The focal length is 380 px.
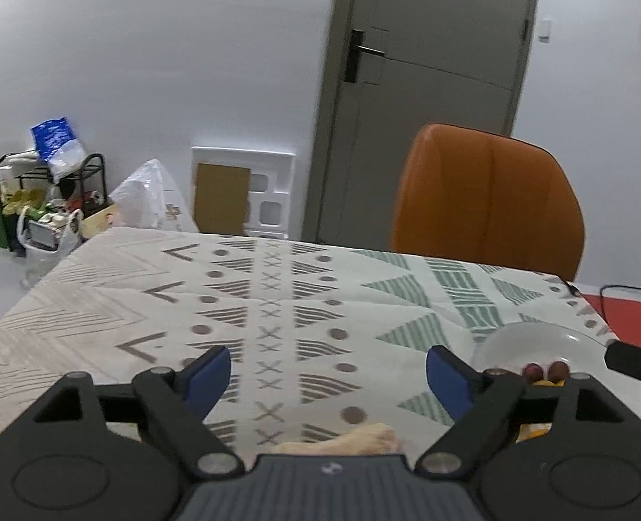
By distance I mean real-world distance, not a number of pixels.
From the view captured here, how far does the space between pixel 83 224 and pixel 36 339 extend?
55.51 inches

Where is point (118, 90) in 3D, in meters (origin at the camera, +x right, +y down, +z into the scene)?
(-0.935, -0.781, 1.456)

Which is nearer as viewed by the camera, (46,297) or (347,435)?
(347,435)

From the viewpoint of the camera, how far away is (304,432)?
0.250 metres

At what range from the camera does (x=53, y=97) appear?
1.437 metres

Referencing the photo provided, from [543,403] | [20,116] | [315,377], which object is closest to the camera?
[543,403]

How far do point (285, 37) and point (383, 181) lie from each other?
768 millimetres

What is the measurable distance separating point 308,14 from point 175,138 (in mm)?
796

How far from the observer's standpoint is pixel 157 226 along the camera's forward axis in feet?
4.632

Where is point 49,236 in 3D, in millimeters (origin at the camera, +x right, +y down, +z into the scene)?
(-1152, -101, 1324)

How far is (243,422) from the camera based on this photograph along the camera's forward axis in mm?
246

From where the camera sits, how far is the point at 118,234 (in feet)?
1.524

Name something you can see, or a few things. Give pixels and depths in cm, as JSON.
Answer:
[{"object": "orange chair", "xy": [485, 201], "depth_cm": 74.2}, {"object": "cluttered black rack", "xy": [51, 185], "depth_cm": 149.5}, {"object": "grey door", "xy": [431, 21], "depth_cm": 133.4}]

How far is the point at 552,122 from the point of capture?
1.235m

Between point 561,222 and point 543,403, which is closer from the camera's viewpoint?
point 543,403

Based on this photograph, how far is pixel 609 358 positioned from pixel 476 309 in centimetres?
23.8

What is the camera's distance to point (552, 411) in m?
0.082

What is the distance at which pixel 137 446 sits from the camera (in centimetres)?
5.9
